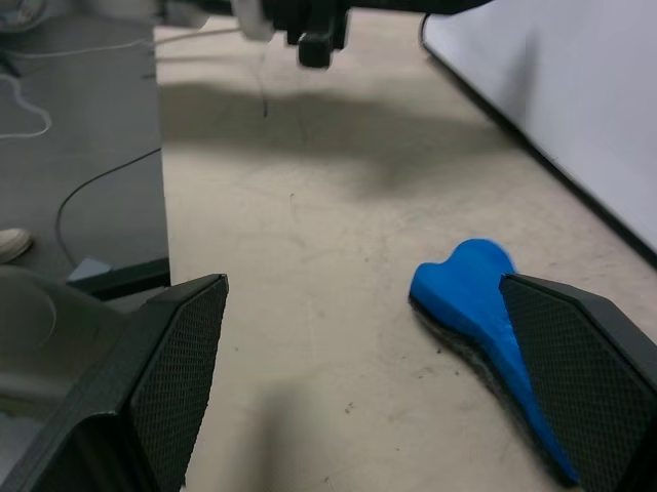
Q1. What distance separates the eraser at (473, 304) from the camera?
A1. Approx. 130mm.

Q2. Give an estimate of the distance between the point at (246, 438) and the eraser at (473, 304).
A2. Approx. 80mm.

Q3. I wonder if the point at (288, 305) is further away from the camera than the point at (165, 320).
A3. Yep.

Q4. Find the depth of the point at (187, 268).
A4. Approx. 153mm.

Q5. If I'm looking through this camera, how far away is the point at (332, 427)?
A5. Approx. 117mm.

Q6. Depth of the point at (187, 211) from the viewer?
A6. Approx. 172mm.

